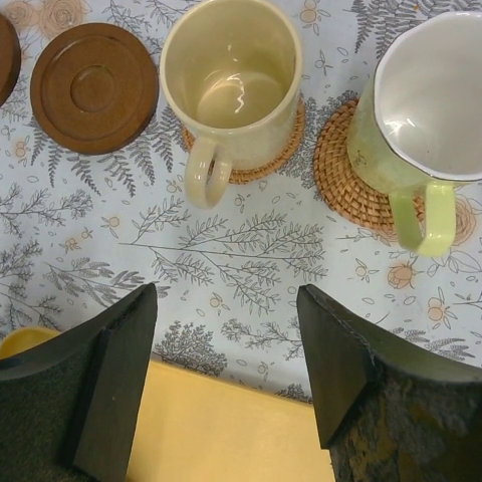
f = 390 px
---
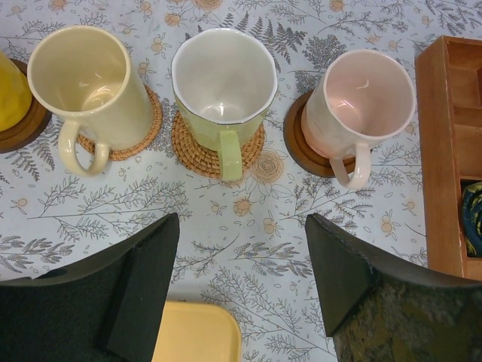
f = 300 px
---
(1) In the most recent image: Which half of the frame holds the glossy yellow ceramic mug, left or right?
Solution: Left
